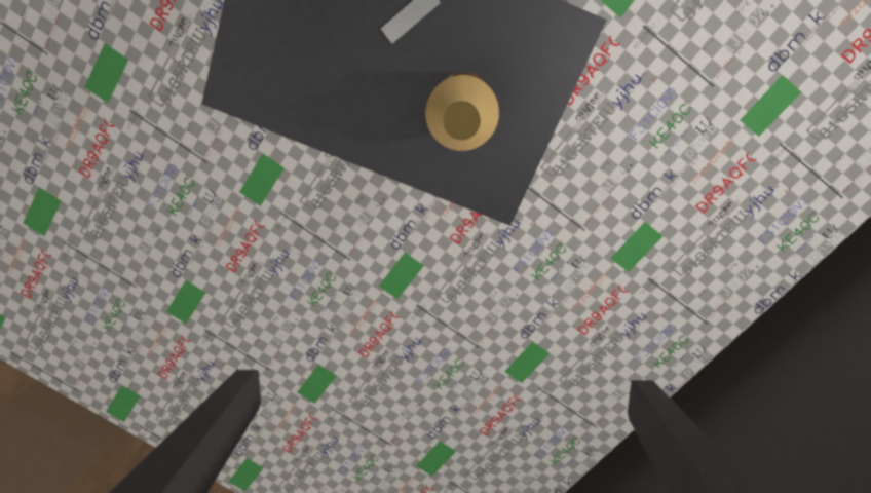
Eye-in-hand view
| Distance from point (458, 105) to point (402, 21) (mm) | 212 |
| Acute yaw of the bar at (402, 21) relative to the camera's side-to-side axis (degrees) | 38 |
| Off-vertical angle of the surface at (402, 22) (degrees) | 90 |
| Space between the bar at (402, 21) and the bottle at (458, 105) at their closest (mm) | 65 |
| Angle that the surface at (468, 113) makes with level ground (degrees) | 1 |
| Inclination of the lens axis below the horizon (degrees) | 70 |
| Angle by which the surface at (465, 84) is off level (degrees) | 63 |
